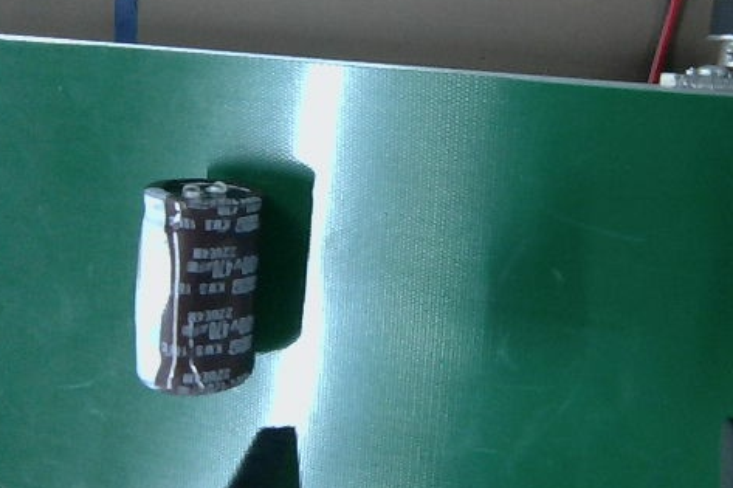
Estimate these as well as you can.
I'm curious how long the capacitor is.
=> around 2.3 in
Give me the width of the capacitor, please.
=> around 1.2 in
